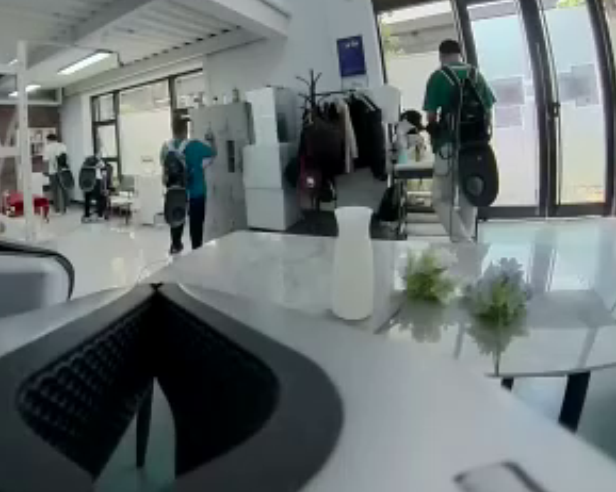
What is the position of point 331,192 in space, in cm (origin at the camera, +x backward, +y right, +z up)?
(-338.3, 24.3, 51.6)

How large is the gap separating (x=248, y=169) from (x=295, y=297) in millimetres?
3106

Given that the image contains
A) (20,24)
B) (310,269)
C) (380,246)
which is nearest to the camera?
(310,269)

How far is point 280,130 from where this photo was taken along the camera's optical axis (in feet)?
12.132

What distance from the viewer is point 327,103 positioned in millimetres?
3485

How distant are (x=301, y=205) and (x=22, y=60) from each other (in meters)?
3.463

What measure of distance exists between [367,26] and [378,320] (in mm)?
3614

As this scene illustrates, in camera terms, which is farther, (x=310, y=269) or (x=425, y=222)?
(x=425, y=222)

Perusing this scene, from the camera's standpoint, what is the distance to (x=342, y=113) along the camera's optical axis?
11.072ft

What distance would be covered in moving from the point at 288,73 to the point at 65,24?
2.831 metres

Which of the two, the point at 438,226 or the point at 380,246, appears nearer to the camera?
the point at 380,246

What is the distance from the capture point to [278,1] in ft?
10.084

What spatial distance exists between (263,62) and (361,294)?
3894 millimetres

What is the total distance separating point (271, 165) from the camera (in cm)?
363.4

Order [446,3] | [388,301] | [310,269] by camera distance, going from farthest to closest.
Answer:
[446,3] > [310,269] > [388,301]

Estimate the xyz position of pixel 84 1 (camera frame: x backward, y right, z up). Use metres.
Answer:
(-1.872, -1.930, 2.222)

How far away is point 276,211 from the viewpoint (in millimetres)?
3814

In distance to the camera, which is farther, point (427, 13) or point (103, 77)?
point (103, 77)

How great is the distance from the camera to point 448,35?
334.7 cm

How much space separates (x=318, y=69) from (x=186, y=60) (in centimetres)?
207.6

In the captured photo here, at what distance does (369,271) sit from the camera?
76.9 cm

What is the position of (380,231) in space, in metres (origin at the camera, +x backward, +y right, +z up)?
(-3.735, 0.768, 0.141)

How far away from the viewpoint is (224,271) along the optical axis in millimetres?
1010
